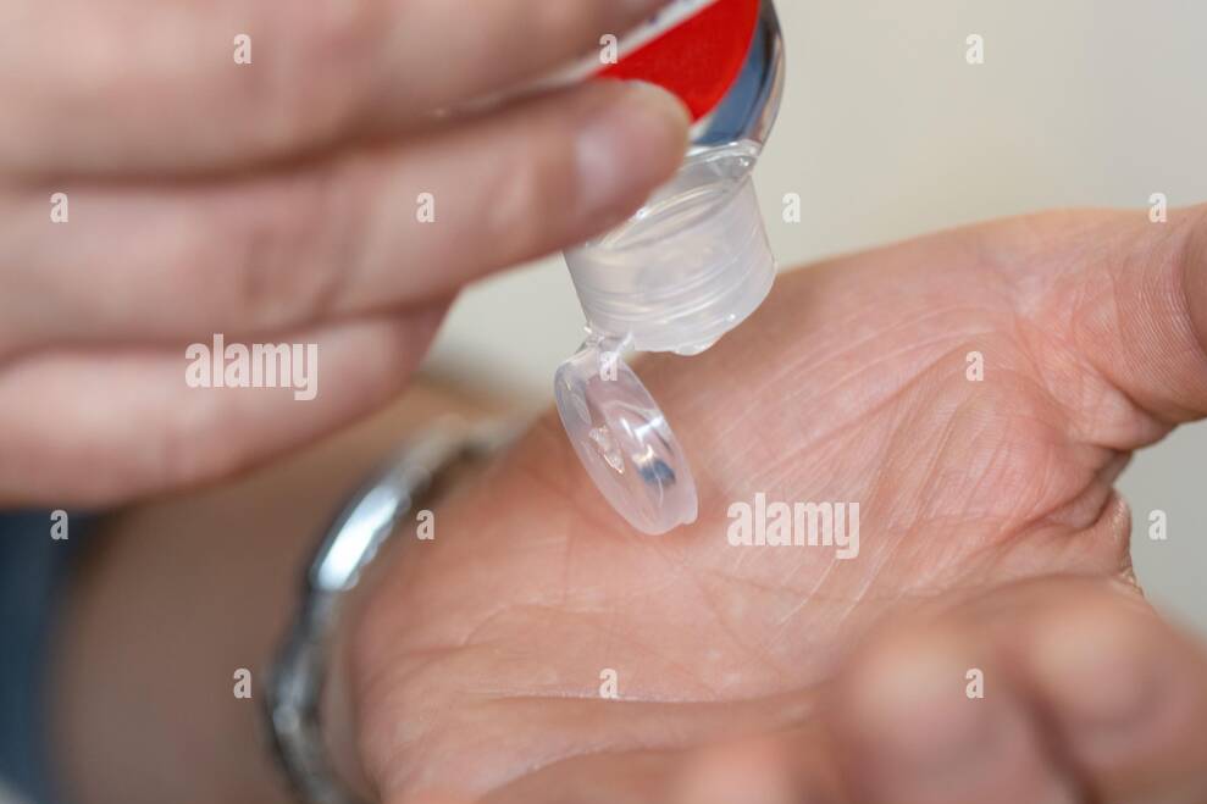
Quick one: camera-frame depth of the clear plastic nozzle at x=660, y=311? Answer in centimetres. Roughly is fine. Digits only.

23

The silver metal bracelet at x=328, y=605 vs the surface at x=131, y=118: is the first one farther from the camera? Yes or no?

yes

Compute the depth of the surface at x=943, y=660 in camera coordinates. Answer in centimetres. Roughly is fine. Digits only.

18

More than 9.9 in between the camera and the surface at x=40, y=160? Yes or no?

no

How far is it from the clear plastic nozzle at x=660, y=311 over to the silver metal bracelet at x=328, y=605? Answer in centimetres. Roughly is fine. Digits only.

7

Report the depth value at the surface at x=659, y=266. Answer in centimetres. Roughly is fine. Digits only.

23

